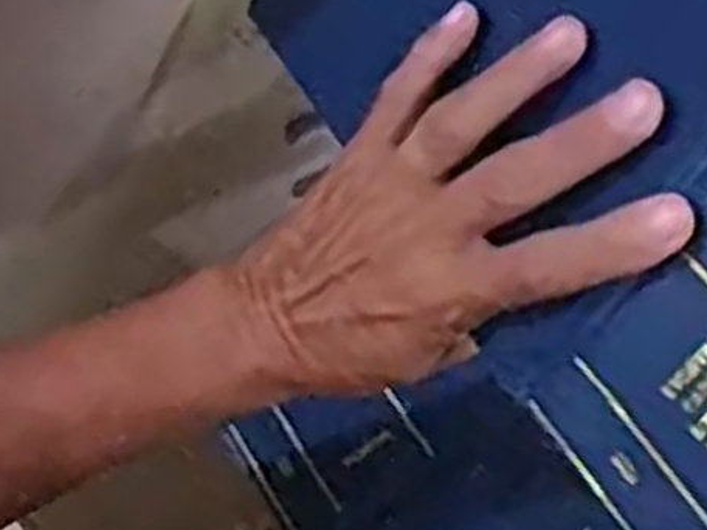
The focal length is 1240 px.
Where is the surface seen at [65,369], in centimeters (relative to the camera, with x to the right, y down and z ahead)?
(-10.6, 3.8, 45.6)

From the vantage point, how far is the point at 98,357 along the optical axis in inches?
18.11

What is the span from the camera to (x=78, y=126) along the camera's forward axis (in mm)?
602

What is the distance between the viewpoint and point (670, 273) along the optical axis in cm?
38.4

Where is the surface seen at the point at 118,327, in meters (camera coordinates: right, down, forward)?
(-0.089, 0.023, 0.466)

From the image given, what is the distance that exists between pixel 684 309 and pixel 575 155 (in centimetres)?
5.6

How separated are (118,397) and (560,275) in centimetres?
17.3

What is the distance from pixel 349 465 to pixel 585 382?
22.8cm

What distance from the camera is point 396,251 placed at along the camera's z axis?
427 millimetres

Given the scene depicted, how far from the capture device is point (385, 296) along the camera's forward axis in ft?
1.399

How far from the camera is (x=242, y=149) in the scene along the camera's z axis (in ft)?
2.246

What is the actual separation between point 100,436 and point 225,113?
247mm

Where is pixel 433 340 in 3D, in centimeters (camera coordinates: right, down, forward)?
(2.7, 2.5, 42.9)

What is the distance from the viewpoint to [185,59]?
2.006ft

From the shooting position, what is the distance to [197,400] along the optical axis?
0.467 meters

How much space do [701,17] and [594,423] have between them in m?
0.132

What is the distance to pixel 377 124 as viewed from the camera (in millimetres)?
444

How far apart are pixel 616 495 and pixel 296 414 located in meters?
0.239
